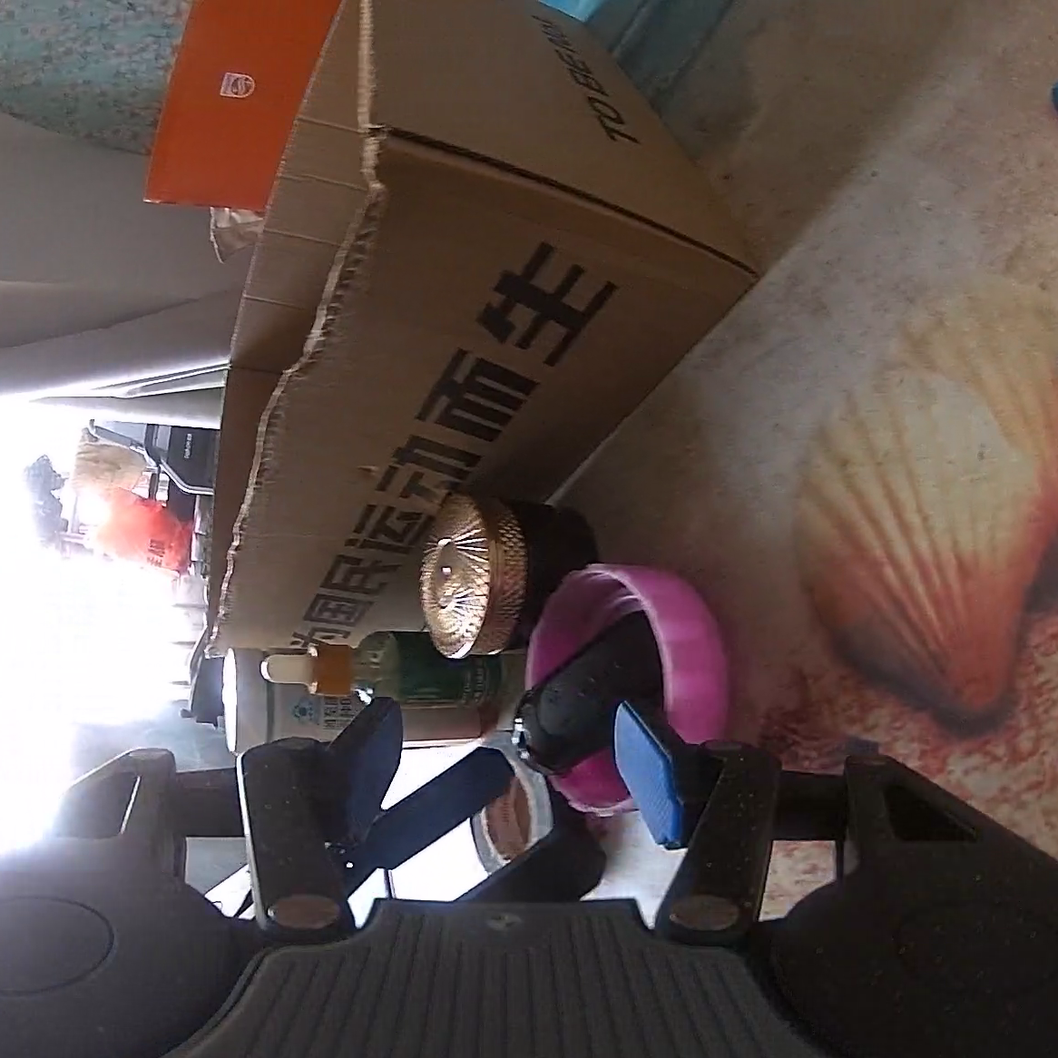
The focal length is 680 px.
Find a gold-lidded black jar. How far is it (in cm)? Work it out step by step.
Position in the image: (493, 563)
Edges: (496, 652), (517, 502)
Apparent size = √((517 - 496)² + (652 - 502)²) = 151 px
True size ≈ 5.3 cm
Depth = focal length · true size / apparent size = 680 · 5.3 / 151 = 23.9 cm
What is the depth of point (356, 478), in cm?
23.0
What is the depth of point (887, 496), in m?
0.141
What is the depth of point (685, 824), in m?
0.088
